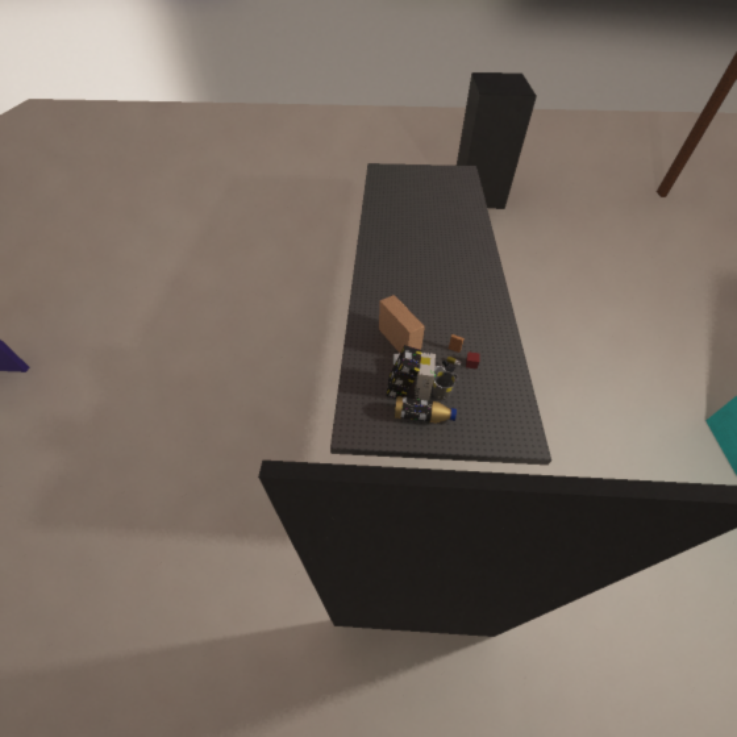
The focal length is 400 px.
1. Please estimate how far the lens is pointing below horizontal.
about 51 deg
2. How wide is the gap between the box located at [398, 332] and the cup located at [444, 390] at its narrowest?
about 11.3 cm
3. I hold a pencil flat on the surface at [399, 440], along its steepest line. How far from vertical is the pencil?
about 90 deg
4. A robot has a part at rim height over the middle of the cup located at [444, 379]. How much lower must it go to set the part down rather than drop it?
about 5.9 cm
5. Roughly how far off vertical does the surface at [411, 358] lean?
about 76 deg
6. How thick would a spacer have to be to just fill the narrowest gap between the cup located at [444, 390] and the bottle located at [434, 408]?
about 2.6 cm
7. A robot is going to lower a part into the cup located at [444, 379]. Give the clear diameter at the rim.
about 5.2 cm
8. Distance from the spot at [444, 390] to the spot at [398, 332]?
about 21.3 cm
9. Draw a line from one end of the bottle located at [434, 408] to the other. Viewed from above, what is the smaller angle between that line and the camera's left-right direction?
about 9 deg
